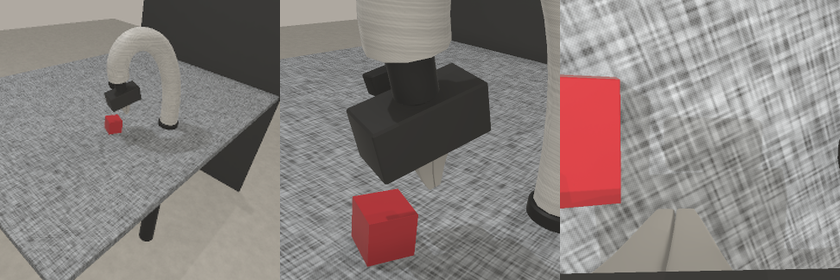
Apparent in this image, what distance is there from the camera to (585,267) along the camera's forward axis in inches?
7.49

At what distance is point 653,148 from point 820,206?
157mm

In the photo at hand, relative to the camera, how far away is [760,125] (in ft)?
0.68

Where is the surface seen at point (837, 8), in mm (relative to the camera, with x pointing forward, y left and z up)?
(207, -102, 98)

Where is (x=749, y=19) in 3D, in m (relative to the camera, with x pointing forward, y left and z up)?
(0.187, -0.033, 0.081)

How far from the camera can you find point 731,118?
20.0 centimetres

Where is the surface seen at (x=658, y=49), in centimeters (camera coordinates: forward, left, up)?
(17.3, 2.6, 5.6)

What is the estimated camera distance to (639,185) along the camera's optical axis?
189mm

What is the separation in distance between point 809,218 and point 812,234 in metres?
0.02

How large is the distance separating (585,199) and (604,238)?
7.9 centimetres

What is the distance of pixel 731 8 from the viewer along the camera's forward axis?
0.595 feet

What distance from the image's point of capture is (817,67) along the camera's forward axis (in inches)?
8.38

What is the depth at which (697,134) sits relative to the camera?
7.65 inches

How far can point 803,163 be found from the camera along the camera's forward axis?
0.753 feet

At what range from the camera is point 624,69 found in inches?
6.67
